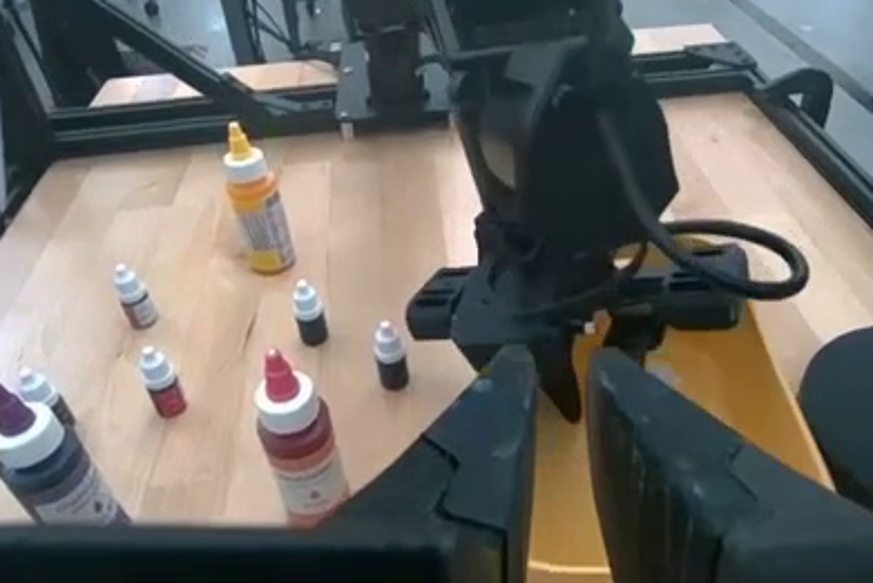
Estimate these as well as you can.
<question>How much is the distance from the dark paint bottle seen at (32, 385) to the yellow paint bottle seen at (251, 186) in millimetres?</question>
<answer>186 millimetres</answer>
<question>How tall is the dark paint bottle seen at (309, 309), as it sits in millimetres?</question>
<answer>31 millimetres</answer>
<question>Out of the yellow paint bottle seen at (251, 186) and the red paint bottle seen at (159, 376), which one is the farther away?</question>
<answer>the yellow paint bottle</answer>
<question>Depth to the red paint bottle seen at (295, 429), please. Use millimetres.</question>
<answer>329 millimetres</answer>
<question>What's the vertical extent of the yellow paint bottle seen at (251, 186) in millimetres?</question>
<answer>103 millimetres</answer>
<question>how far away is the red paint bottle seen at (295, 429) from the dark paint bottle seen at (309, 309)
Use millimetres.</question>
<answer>168 millimetres</answer>
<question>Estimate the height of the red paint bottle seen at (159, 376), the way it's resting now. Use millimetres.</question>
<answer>37 millimetres</answer>
